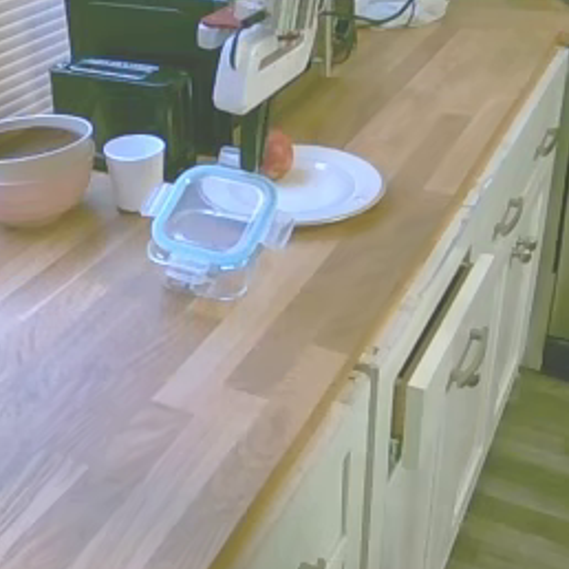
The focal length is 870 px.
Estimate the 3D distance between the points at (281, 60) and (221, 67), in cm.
9.7
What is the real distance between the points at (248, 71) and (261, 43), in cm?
3.5
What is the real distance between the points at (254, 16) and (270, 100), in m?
0.12
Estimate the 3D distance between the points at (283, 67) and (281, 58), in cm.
1.6
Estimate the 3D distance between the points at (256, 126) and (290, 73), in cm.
7.2
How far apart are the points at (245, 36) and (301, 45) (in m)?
0.14
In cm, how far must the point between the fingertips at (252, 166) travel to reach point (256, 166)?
1.3
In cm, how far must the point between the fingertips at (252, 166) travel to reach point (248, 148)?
2.8
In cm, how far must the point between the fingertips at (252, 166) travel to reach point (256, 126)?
6.0
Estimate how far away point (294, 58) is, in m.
0.99
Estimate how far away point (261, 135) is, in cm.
98.7
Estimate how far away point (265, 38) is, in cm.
89.3
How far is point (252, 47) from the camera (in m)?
0.87
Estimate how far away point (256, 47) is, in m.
0.88
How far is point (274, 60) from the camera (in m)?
0.94
